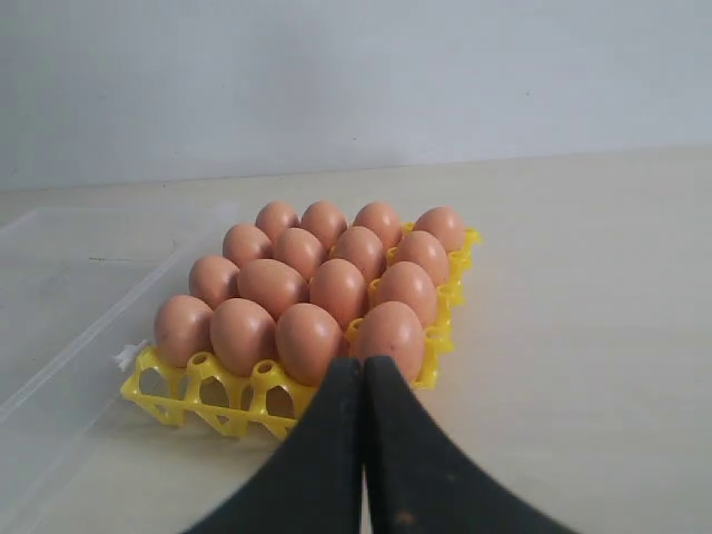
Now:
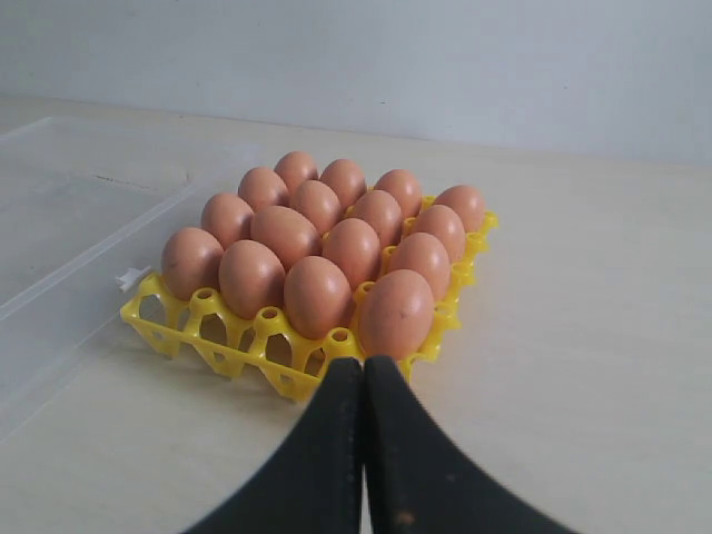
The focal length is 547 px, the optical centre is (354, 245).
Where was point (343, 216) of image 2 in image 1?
[326, 257]
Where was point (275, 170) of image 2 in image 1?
[255, 224]
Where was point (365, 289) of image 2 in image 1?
[355, 327]
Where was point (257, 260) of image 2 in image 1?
[246, 317]
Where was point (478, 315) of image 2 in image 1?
[475, 332]
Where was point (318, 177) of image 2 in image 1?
[298, 223]
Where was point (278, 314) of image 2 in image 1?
[273, 366]
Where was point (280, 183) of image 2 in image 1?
[262, 235]
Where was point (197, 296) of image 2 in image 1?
[193, 362]
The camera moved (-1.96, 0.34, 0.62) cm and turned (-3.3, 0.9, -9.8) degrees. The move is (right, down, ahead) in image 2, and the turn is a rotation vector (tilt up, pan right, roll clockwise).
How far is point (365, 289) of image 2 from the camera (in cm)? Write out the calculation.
Same point in image 1: (355, 327)
Lens distortion: small
Without the rotation = (355, 327) rotated by (3.3, -0.9, 9.8) degrees = (335, 293)
Parallax in x = 335 - 365 = -30 px
Pixels from centre = 335 - 354 = -19 px
Depth = (focal length * move right - pixels from centre * move ahead) / parallax = (547 * (-1.96) - (-19) * 0.62) / (-30) = (-1072.12 - (-11.78)) / (-30) = -1060.34 / (-30) = 35.3 cm
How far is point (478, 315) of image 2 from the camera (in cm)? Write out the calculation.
Same point in image 1: (475, 332)
Lens distortion: small
Without the rotation = (475, 332) rotated by (3.3, -0.9, 9.8) degrees = (451, 318)
Parallax in x = 451 - 478 = -27 px
Pixels from centre = 451 - 354 = 97 px
Depth = (focal length * move right - pixels from centre * move ahead) / parallax = (547 * (-1.96) - 97 * 0.62) / (-27) = (-1072.12 - 60.14) / (-27) = -1132.26 / (-27) = 41.9 cm
